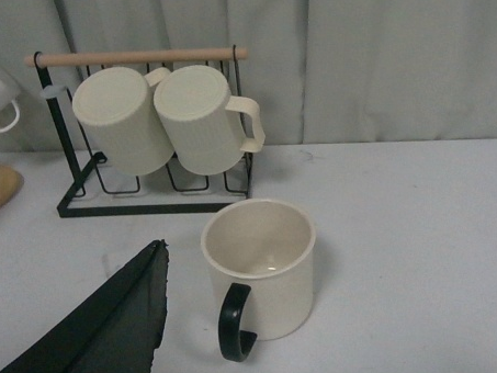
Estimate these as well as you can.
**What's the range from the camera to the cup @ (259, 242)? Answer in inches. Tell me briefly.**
In camera coordinates, the cup @ (259, 242) has a depth of 16.8 in.

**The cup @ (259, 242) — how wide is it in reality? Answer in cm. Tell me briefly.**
The cup @ (259, 242) has a width of 8.0 cm.

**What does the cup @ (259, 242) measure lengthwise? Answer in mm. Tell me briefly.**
The longest measurement of the cup @ (259, 242) is around 121 mm.

